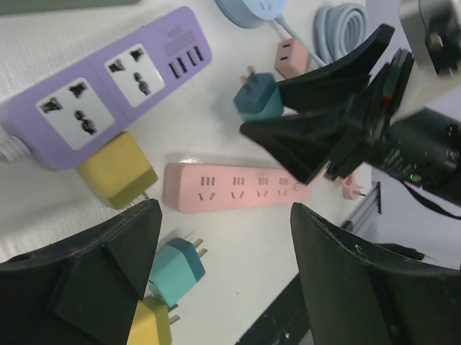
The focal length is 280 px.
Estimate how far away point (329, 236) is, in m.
0.09
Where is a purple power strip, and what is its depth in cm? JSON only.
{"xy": [63, 127], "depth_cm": 16.6}
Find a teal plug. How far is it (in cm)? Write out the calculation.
Location: (258, 98)
Edges: (234, 98), (278, 89)
Size in pixels = sqrt((278 - 234)^2 + (98 - 89)^2) = 45 px
Physical size ≈ 4.1 cm
Depth = focal length * physical size / size in pixels = 280 * 4.1 / 45 = 25.5 cm
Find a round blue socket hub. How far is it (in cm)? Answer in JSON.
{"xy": [247, 14], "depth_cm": 28.9}
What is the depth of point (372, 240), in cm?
75.7
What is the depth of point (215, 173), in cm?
26.3
